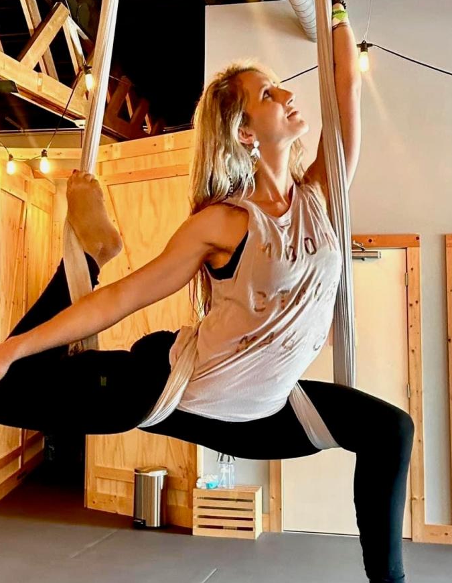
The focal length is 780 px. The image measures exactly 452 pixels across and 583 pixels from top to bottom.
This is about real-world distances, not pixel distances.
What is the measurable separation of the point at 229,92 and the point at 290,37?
14.3 feet

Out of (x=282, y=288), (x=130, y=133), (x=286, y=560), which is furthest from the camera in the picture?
(x=130, y=133)

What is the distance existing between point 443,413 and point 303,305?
4.22 meters

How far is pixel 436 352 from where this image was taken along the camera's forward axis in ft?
18.3

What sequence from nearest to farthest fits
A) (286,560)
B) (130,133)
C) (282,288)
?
(282,288)
(286,560)
(130,133)

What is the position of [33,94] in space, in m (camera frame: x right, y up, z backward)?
(-1.46, 1.50, -5.85)

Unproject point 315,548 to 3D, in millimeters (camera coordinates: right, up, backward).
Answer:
(597, -1711, -5310)

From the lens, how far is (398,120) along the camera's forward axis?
18.5ft

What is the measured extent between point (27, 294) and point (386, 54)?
12.6ft

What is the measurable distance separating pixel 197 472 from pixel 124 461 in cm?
71

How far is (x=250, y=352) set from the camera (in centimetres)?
162

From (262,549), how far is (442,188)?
2.81 m

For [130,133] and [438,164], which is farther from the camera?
[130,133]

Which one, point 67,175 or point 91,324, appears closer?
point 91,324

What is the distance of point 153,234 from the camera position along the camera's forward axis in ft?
19.3

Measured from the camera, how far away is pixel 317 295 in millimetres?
1668

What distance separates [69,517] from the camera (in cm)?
611

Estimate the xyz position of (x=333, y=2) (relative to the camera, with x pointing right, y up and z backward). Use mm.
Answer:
(273, 731, -1921)

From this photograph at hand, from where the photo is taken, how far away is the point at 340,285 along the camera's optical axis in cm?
172

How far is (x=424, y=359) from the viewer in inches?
220

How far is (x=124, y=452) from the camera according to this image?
6200 millimetres

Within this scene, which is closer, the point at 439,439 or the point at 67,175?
the point at 439,439

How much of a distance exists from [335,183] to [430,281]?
4.04 meters
